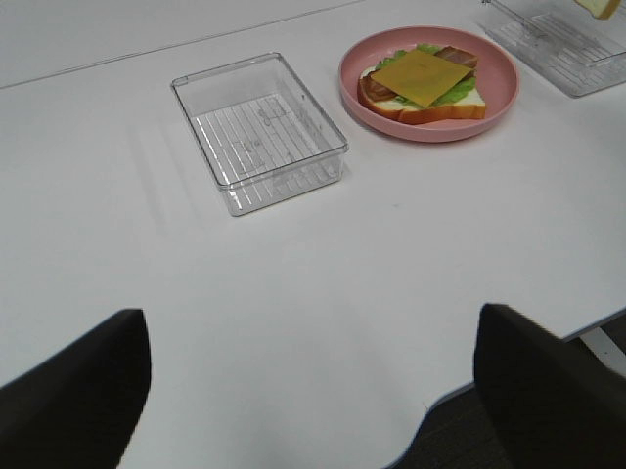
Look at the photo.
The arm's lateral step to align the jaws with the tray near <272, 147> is 4 cm left.
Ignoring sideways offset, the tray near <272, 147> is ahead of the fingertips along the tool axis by 43 cm.
